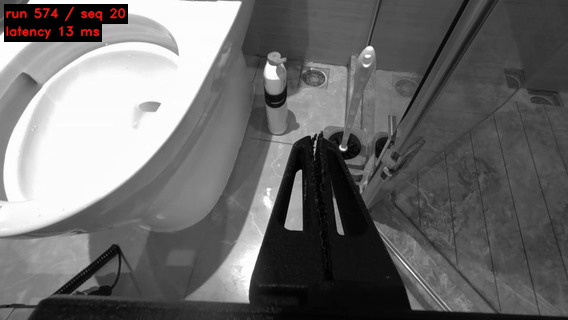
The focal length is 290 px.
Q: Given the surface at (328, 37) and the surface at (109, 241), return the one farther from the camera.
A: The surface at (328, 37).
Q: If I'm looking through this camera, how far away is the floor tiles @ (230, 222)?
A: 29.2 inches.
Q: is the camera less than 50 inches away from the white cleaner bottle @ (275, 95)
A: Yes.
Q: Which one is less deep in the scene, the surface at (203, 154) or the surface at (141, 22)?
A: The surface at (141, 22).
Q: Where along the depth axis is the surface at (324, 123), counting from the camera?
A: 34.8 inches.
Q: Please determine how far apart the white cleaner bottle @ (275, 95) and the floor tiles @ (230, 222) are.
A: 13.6 inches.
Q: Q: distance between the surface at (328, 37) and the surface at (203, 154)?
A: 22.8 inches.
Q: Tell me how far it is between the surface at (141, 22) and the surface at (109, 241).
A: 21.5 inches.
